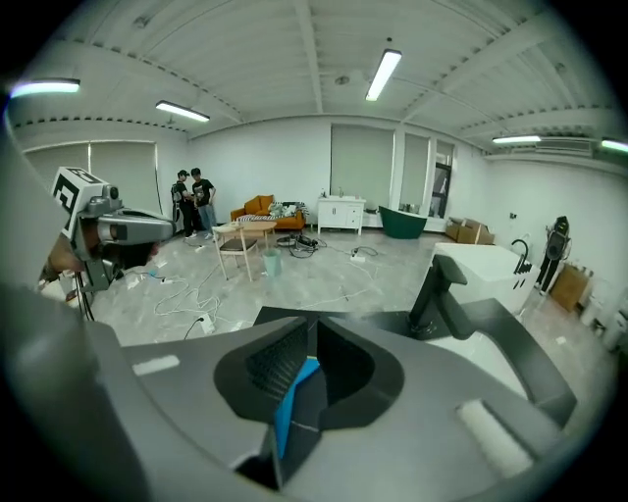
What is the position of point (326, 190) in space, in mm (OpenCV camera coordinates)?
(262, -1327, 3442)

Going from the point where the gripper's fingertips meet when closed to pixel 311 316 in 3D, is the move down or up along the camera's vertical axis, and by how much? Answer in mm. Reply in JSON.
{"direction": "down", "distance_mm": 125}

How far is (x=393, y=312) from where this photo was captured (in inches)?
14.03

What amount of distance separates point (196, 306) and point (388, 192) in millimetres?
4243

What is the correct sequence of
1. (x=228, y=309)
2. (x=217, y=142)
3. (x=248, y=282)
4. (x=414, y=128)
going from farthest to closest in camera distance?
(x=217, y=142), (x=414, y=128), (x=248, y=282), (x=228, y=309)

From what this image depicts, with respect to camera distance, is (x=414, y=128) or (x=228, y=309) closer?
(x=228, y=309)

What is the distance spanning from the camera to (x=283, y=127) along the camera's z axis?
9.617 feet

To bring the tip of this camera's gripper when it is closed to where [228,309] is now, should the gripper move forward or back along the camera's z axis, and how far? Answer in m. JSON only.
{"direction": "forward", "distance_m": 1.146}

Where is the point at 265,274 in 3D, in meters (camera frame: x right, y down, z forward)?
(-0.641, 0.363, 1.838)

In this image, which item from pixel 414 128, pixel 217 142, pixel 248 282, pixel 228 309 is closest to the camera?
pixel 228 309

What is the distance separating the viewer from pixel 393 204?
339.8 cm

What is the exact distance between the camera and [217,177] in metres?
3.450

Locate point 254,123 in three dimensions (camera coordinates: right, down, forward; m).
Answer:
(-1.497, -3.033, 2.896)

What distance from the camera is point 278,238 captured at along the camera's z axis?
294.5cm

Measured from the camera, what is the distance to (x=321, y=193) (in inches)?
131.82

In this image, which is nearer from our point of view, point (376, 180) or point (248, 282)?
point (248, 282)

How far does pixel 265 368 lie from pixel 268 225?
2.414m

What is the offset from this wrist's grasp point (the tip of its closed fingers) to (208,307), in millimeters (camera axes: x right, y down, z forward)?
(-1060, 563, 1130)

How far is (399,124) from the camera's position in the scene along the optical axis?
2.658 metres

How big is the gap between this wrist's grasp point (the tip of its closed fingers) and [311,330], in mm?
256

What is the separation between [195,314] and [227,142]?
4065 millimetres

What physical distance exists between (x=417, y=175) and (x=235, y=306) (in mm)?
4513

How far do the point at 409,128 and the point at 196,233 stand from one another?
601.2cm

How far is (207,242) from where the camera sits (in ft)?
9.115

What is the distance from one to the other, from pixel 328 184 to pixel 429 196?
8.735 feet

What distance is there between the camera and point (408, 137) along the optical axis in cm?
279.5

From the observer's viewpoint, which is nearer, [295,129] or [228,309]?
[228,309]
